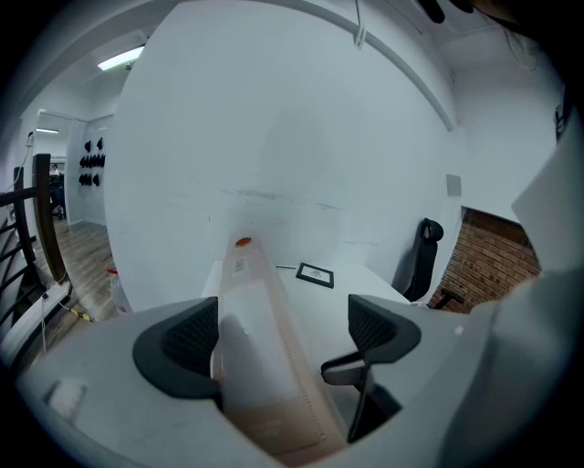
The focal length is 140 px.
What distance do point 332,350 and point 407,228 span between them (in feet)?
3.02

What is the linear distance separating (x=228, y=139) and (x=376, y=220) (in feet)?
2.54

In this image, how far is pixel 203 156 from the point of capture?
40.5cm

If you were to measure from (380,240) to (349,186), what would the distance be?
392 mm

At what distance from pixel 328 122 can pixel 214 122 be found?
0.44m

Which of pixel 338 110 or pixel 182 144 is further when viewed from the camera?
pixel 338 110

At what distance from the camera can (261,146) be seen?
0.44 metres

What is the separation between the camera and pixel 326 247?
2.076 ft

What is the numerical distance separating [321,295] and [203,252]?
1.600 ft

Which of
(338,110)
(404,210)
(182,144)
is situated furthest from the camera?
(404,210)

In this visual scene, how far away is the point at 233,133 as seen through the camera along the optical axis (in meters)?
0.40

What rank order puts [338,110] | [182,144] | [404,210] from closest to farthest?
[182,144]
[338,110]
[404,210]

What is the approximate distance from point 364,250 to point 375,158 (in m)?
0.49

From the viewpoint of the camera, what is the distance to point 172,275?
0.49 meters

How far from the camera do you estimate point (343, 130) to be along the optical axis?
0.49 metres

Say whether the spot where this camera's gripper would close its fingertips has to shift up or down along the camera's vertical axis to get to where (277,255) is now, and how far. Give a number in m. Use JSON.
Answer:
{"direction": "down", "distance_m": 0.050}

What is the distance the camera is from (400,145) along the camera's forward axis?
0.57 meters

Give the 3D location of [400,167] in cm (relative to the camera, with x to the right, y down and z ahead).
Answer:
(63.9, -36.5, 61.5)

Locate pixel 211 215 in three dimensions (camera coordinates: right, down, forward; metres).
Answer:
(-0.288, -0.062, 0.475)

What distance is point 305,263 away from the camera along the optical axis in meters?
0.63

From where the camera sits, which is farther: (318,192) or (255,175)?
(318,192)

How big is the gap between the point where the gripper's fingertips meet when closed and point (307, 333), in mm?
289

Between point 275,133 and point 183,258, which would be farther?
point 183,258

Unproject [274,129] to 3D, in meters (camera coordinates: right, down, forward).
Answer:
(-0.051, -0.372, 0.431)

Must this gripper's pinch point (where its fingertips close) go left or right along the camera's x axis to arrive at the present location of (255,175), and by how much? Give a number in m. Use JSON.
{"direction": "left", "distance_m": 0.128}

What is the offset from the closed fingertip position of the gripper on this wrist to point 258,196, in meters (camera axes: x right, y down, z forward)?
(-0.118, -0.186, 0.387)

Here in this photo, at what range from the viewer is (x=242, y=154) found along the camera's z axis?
17.15 inches
